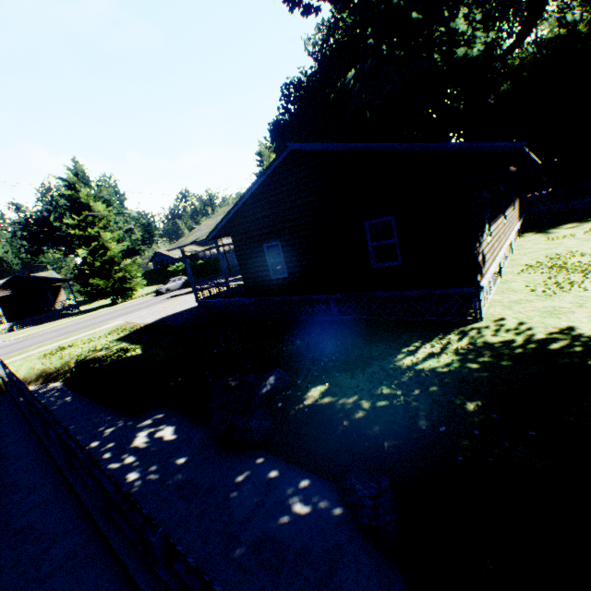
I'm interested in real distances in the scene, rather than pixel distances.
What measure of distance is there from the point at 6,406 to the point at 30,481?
29.3ft

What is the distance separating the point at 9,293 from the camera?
1428 inches

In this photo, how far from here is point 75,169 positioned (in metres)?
36.6

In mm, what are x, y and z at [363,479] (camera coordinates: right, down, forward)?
(1183, 3210, 5148)

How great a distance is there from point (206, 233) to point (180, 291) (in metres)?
22.9

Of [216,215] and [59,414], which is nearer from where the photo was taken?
[59,414]

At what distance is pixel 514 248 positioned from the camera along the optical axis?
16.9 meters

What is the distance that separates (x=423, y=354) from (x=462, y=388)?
1740 mm

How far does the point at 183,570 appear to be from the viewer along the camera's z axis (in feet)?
8.65

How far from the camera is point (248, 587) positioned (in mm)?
4281

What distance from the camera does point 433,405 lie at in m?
5.66

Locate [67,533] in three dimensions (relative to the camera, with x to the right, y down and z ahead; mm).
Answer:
(-4601, 4806, 5973)

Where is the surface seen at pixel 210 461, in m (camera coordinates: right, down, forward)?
(-2.04, 3.96, 7.07)

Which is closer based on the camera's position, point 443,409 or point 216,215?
point 443,409

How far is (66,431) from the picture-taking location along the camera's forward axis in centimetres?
540

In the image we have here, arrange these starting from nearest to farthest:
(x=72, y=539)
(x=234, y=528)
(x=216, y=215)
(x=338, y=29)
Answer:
(x=234, y=528) < (x=72, y=539) < (x=338, y=29) < (x=216, y=215)

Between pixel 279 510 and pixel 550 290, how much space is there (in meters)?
10.6

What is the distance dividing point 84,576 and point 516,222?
23981mm

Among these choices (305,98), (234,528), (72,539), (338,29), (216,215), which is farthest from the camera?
(305,98)

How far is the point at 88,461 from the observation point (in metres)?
4.48

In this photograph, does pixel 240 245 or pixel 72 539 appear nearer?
pixel 72 539

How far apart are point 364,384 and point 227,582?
424 centimetres

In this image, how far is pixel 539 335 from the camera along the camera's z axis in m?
7.23
